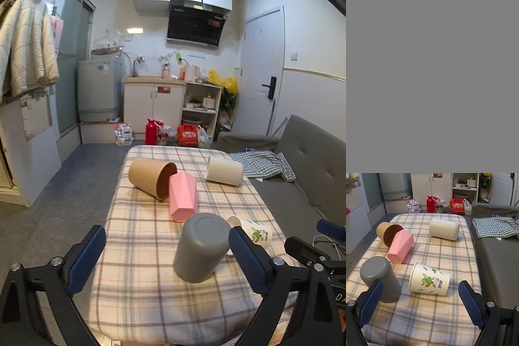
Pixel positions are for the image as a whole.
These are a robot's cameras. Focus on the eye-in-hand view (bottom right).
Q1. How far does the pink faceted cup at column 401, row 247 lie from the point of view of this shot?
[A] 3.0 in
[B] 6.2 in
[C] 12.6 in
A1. C

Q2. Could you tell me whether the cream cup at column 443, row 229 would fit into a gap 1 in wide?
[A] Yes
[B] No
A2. B

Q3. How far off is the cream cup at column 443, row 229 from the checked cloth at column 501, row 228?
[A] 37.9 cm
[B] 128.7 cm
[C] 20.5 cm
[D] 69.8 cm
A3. D

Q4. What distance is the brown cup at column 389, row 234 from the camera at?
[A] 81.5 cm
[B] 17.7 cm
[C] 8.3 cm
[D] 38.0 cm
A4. D

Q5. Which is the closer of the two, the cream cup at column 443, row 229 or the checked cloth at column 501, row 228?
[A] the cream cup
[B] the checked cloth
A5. A

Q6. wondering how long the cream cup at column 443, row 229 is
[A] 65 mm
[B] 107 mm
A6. B

